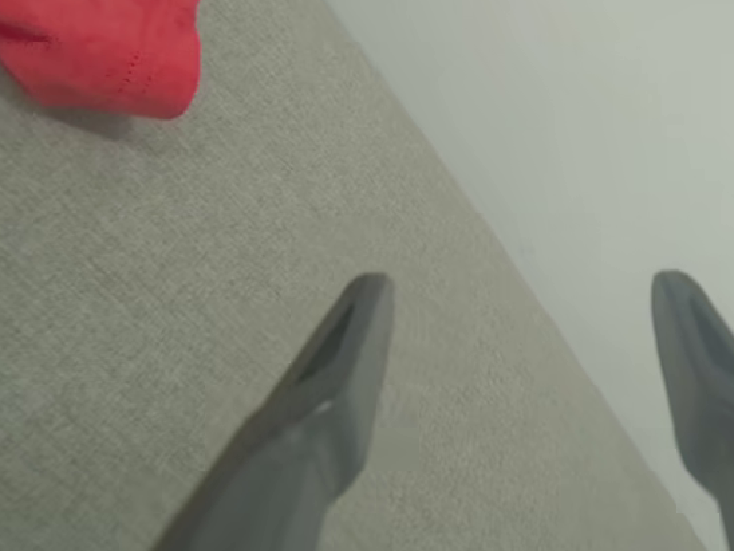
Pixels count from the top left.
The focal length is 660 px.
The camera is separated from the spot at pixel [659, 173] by 59.7 centimeters.
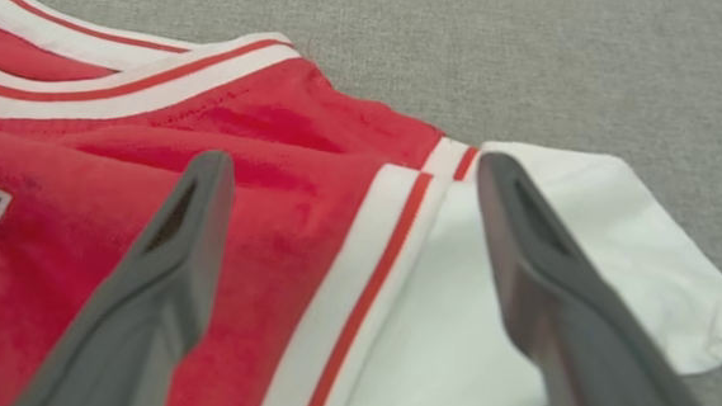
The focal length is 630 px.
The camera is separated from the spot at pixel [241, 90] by 19.7 centimeters.
